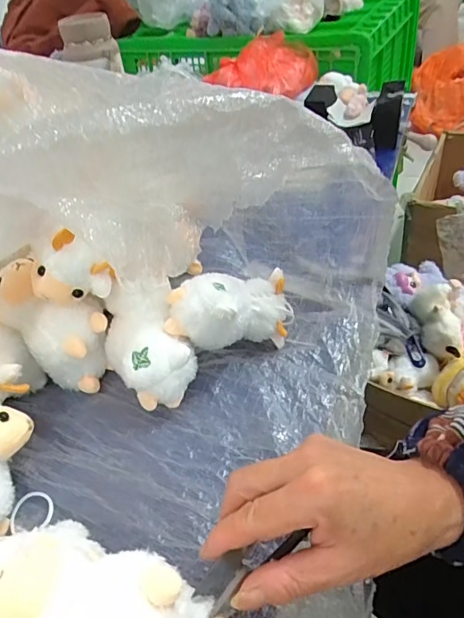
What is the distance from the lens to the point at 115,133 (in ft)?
0.99

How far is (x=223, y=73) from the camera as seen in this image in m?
0.87

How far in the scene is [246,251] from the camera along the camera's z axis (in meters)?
0.51

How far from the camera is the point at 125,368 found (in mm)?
373

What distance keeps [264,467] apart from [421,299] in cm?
64.7

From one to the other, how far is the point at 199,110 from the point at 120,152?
60mm

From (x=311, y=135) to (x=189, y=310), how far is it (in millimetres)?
165

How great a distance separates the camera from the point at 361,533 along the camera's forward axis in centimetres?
23.3

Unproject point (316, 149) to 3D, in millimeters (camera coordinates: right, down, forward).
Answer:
(66, -125, 370)

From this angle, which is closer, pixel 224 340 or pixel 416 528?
pixel 416 528

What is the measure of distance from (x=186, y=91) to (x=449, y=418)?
0.31 meters

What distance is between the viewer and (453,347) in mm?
767

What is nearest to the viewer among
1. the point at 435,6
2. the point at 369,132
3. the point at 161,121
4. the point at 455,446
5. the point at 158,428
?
the point at 455,446

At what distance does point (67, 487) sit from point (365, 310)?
0.31 meters

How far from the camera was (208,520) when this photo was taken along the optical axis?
31.7cm

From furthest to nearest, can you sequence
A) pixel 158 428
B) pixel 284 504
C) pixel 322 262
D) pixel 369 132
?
pixel 369 132 → pixel 322 262 → pixel 158 428 → pixel 284 504

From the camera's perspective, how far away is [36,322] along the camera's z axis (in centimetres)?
38.4

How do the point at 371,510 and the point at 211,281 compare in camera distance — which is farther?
the point at 211,281

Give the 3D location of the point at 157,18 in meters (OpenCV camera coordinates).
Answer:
(-0.175, -0.685, 1.112)

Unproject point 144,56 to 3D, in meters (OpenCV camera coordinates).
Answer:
(-0.202, -0.580, 1.084)

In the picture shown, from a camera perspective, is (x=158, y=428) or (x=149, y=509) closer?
(x=149, y=509)

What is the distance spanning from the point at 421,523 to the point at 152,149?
0.28m

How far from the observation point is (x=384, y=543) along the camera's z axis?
0.24 meters
